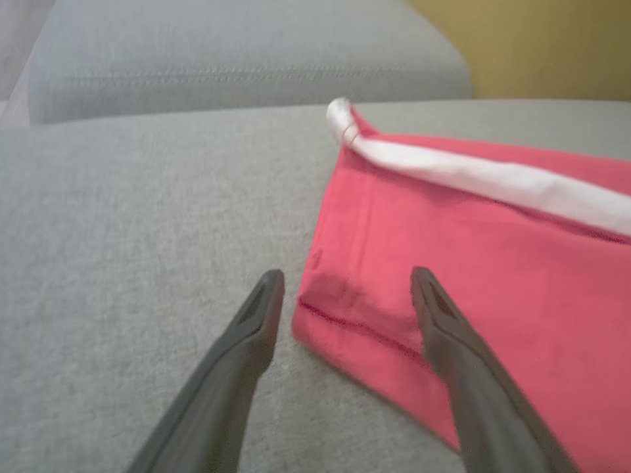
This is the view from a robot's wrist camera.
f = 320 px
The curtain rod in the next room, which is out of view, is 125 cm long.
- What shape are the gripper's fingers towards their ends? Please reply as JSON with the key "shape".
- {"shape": "tapered"}
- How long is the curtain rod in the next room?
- The curtain rod in the next room is 125 cm long.
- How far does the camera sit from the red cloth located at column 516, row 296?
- ~11.2 centimetres
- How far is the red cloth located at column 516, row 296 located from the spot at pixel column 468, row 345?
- ~5.7 centimetres
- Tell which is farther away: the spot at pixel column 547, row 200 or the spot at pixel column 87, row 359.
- The spot at pixel column 547, row 200
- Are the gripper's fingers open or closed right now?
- The gripper's fingers are open, with a gap between them.
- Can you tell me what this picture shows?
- A reddish-pink cloth with a white strip along one edge lies on a grey upholstered surface, with two dark gripper fingers reaching in from the bottom.
